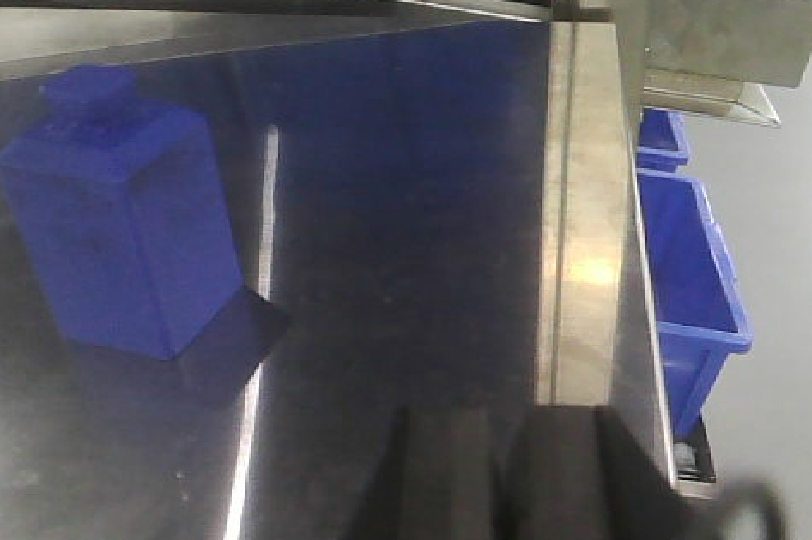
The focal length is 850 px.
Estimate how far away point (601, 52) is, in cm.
50.5
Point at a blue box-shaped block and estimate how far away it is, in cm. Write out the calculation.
Position in the image: (112, 182)
Edge pixels: (74, 68), (175, 355)
Apparent span = √((175 - 74)² + (355 - 68)²) = 304 px
Physical span ≈ 9.5 cm
Distance = focal length × physical span / apparent span = 850 × 9.5 / 304 = 26.6 cm
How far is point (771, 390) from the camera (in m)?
1.62
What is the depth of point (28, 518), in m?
0.23
